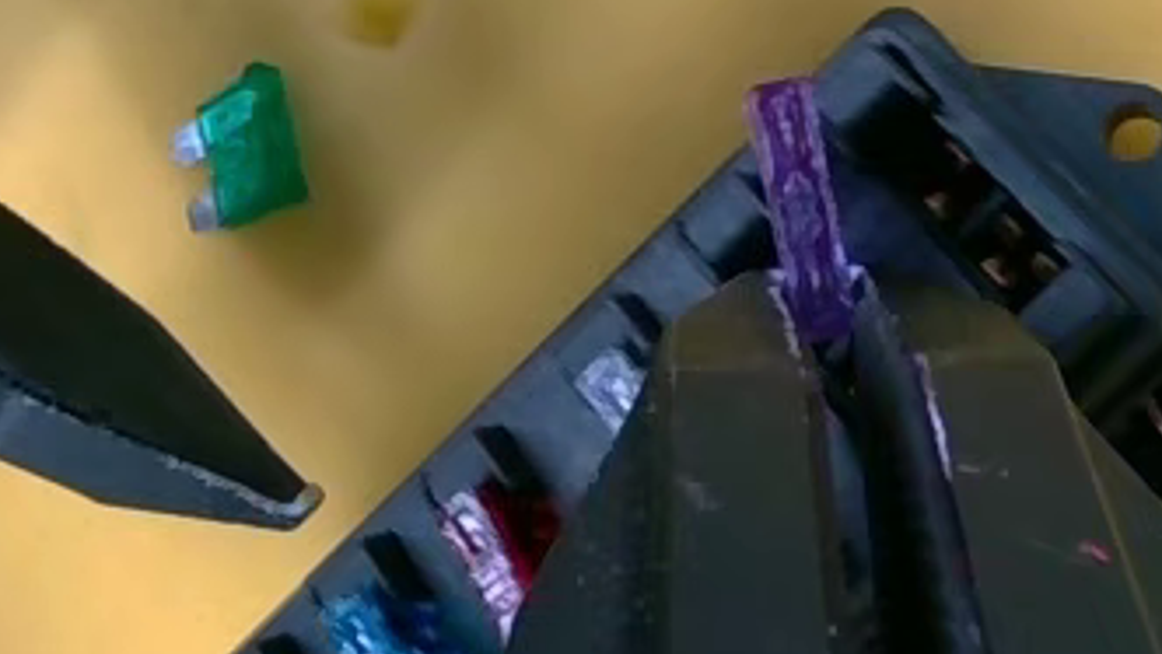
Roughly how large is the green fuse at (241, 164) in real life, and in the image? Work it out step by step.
True size ≈ 1.8 cm
Edge pixels: (222, 90), (257, 221)
Apparent size = sqrt((257 - 222)^2 + (221 - 90)^2) = 136 px
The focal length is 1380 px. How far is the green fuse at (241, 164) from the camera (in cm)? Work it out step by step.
Distance = focal length * true size / apparent size = 1380 * 1.8 / 136 = 18.3 cm
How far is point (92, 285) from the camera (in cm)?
14.5
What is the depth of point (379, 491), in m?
0.161
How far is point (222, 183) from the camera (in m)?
0.173
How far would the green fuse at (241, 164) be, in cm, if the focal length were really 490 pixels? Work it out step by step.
Distance = focal length * true size / apparent size = 490 * 1.8 / 136 = 6.5 cm
